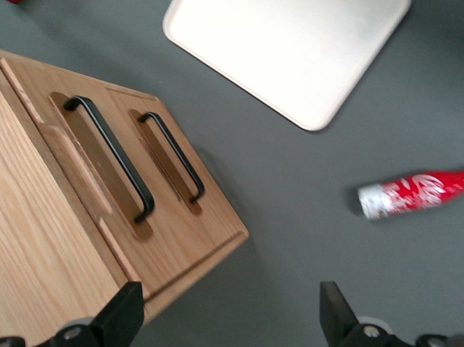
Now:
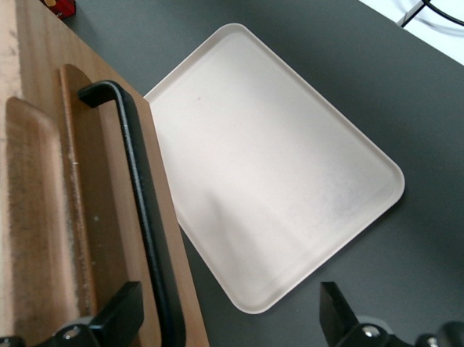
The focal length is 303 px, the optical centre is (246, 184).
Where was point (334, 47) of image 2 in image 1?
out of view
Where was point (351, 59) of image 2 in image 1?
out of view
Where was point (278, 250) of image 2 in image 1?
[323, 81]
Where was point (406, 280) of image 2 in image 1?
[423, 69]
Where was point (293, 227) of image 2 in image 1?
[329, 60]
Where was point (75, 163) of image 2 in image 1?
moved
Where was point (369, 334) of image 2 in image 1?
on the gripper
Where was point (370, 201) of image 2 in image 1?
[385, 18]
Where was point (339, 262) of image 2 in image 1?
[371, 73]
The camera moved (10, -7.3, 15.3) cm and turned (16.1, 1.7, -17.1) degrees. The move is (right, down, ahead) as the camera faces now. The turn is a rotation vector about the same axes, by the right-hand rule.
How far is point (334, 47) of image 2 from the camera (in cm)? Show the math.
In image 1: out of view, so can't triangulate
Depth by eye ≈ 45.2 cm
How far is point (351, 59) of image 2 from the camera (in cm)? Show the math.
In image 1: out of view, so can't triangulate
Depth by eye ≈ 44.0 cm
